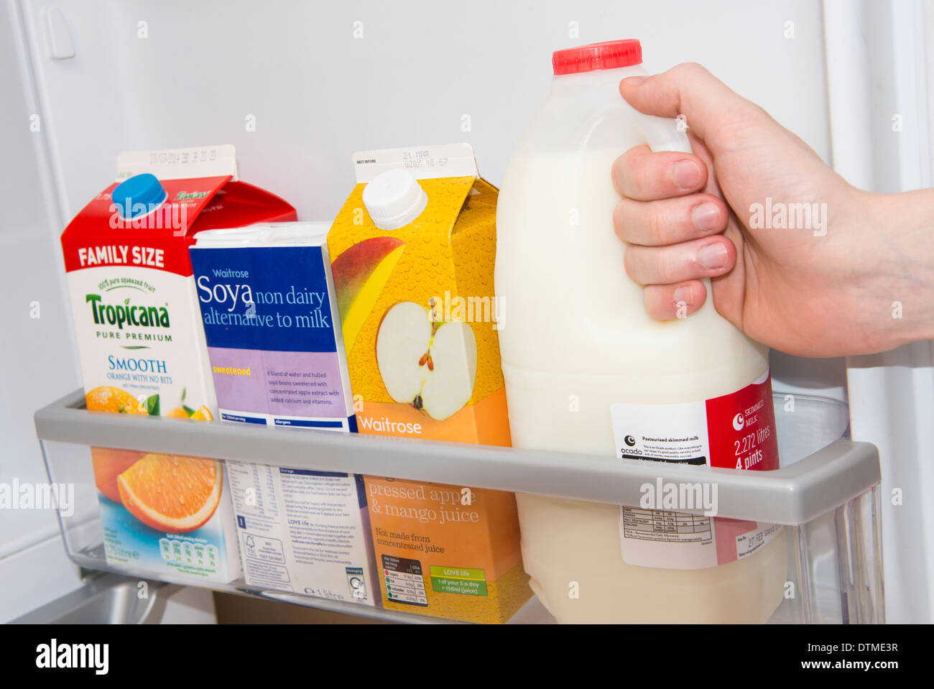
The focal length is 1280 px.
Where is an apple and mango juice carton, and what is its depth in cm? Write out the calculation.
Location: (429, 371)
Edges: (402, 151), (455, 618)
Size in pixels = √((455 − 402)² + (618 − 151)²) = 470 px
Actual size ≈ 24.1 cm
Distance = focal length × actual size ÷ size in pixels = 1280 × 24.1 ÷ 470 = 65.6 cm
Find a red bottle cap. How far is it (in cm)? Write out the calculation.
Location: (597, 57)
Edges: (551, 62), (641, 50)
Size in pixels = √((641 − 551)² + (62 − 50)²) = 91 px
Actual size ≈ 4.3 cm
Distance = focal length × actual size ÷ size in pixels = 1280 × 4.3 ÷ 91 = 60.5 cm
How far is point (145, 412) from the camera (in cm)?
73.8
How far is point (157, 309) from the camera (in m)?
0.717
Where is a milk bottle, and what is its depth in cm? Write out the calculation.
Location: (621, 376)
Edges: (556, 54), (677, 619)
Size in pixels = √((677 − 556)² + (619 − 54)²) = 578 px
Actual size ≈ 27.6 cm
Distance = focal length × actual size ÷ size in pixels = 1280 × 27.6 ÷ 578 = 61.1 cm
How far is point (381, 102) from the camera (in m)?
0.775
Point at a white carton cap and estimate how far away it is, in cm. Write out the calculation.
Location: (394, 199)
Edges: (366, 209), (422, 189)
Size in pixels = √((422 − 366)² + (209 − 189)²) = 59 px
Actual size ≈ 3.0 cm
Distance = focal length × actual size ÷ size in pixels = 1280 × 3.0 ÷ 59 = 65.1 cm
